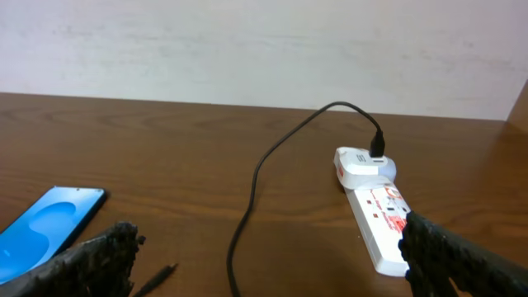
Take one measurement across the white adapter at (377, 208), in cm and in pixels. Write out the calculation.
Physical size ≈ 6.2 cm
Edge pixels: (355, 218), (402, 199)
Apparent size = sqrt((402 - 355)^2 + (218 - 199)^2) = 51 px
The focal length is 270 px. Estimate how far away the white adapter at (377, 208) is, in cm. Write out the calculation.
Distance = focal length * physical size / apparent size = 270 * 6.2 / 51 = 32.8 cm
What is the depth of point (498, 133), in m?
0.545
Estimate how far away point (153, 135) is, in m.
0.473
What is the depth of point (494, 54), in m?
0.550
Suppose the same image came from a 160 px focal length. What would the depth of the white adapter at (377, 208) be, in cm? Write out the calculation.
Distance = focal length * physical size / apparent size = 160 * 6.2 / 51 = 19.5 cm
